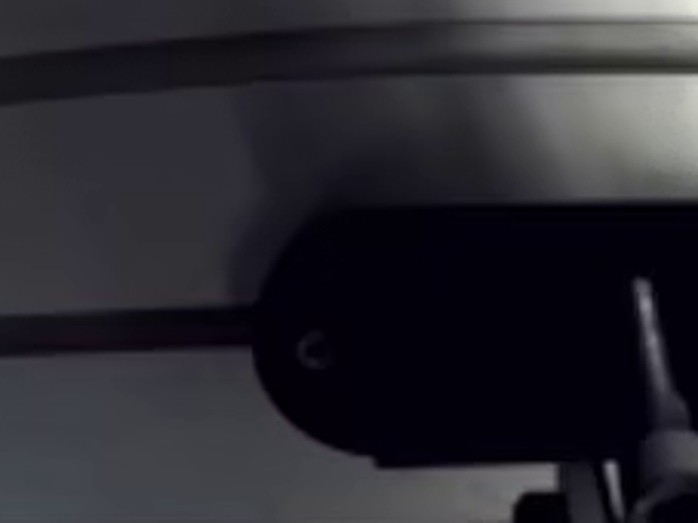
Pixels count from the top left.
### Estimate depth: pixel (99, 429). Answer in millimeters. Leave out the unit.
229

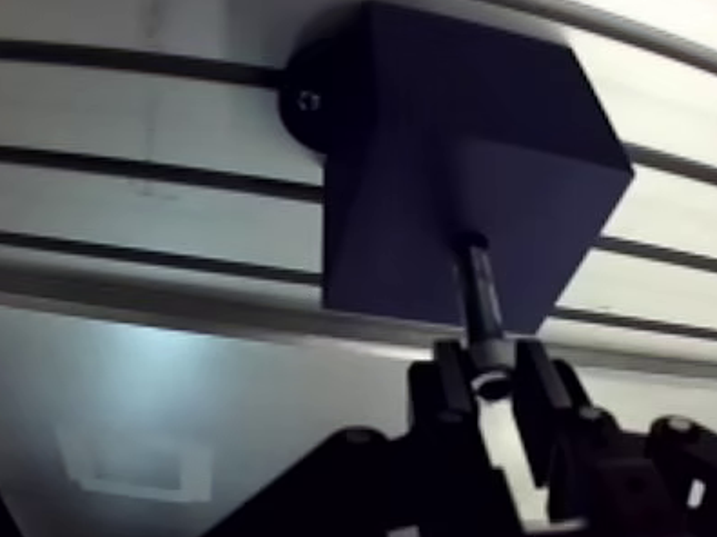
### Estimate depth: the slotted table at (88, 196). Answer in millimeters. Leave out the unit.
274

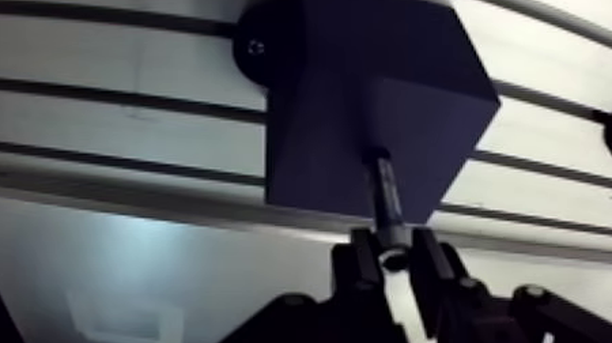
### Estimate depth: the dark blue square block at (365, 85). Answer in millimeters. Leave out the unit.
174

